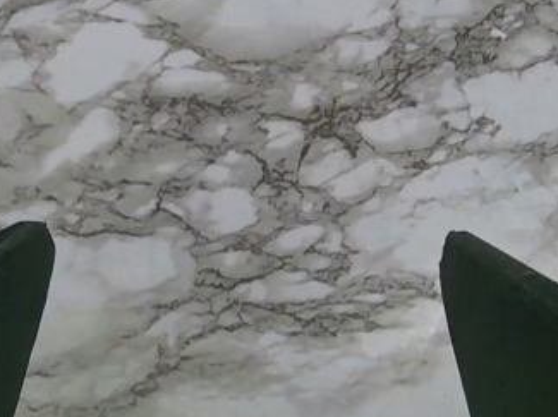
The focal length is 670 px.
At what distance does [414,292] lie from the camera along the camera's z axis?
28.5 cm

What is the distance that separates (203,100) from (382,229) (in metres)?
0.101

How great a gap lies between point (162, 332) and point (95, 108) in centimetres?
10.7

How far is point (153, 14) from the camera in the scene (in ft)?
1.075

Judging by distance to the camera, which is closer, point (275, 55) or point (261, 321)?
point (261, 321)

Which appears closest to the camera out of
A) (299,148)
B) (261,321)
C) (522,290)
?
(522,290)

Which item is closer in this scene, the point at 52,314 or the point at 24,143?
the point at 52,314

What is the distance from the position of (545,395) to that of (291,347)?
18.1 cm

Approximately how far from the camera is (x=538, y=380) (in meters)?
0.097

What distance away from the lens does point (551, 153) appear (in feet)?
1.051

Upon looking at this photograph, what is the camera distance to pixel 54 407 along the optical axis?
0.252 m

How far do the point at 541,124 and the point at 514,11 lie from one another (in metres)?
0.070

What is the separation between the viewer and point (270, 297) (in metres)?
0.278

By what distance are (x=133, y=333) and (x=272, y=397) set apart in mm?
59

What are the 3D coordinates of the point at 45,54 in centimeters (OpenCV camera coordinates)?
(-11.1, -7.3, 31.2)

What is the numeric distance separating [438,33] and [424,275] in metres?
0.131

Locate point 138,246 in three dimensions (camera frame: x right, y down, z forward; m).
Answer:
(-0.059, 0.015, 0.280)

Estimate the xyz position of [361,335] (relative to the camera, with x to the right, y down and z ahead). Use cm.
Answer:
(3.3, 5.1, 27.6)

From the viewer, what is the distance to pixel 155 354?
26.4 cm

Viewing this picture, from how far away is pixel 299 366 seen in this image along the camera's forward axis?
0.268m

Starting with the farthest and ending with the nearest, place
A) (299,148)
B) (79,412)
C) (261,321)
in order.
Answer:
(299,148), (261,321), (79,412)

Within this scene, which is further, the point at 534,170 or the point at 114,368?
the point at 534,170

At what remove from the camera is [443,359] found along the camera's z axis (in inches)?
10.84
